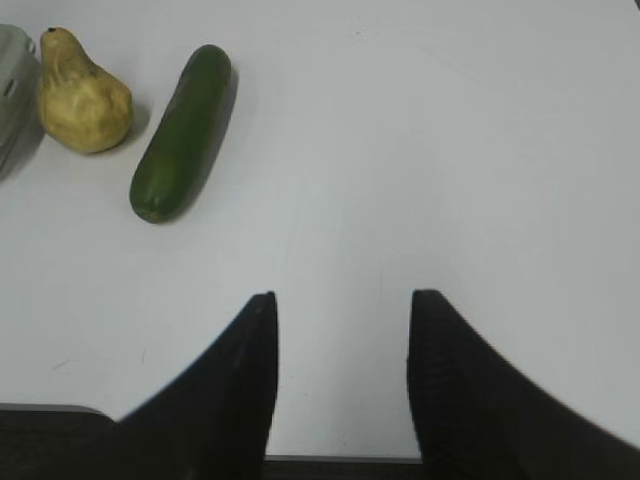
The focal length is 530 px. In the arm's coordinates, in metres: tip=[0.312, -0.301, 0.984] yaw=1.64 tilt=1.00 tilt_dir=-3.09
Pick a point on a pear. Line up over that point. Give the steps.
Pear: at (81, 95)
Where the gripper would land: (327, 467)
Gap right in the image: about -0.179 m
Gap up in the image: about 0.245 m
Image right, in the arm's axes = (cos(yaw), sin(yaw)) = (cos(1.64), sin(1.64)) = (-0.069, 0.998)
Image up, in the arm's axes = (-sin(yaw), cos(yaw)) = (-0.998, -0.069)
Move = gap right * image right + gap up * image up = -0.179 * (-0.069, 0.998) + 0.245 * (-0.998, -0.069) = (-0.232, -0.196) m
New position = tip + move = (0.312, -0.301) + (-0.232, -0.196) = (0.080, -0.497) m
Length of the move = sqrt((-0.232)^2 + (-0.196)^2) = 0.304 m
Already lined up (within 0.02 m)? 0.304 >= 0.02, so no
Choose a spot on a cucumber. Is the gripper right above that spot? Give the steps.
Cucumber: at (180, 132)
Where the gripper would land: (327, 467)
Gap right in the image: about -0.109 m
Gap up in the image: about 0.225 m
Image right, in the arm's axes = (cos(yaw), sin(yaw)) = (cos(1.64), sin(1.64)) = (-0.069, 0.998)
Image up, in the arm's axes = (-sin(yaw), cos(yaw)) = (-0.998, -0.069)
Move = gap right * image right + gap up * image up = -0.109 * (-0.069, 0.998) + 0.225 * (-0.998, -0.069) = (-0.217, -0.124) m
New position = tip + move = (0.312, -0.301) + (-0.217, -0.124) = (0.095, -0.425) m
Length of the move = sqrt((-0.217)^2 + (-0.124)^2) = 0.250 m
Lined up (within 0.02 m)? 0.250 >= 0.02, so no
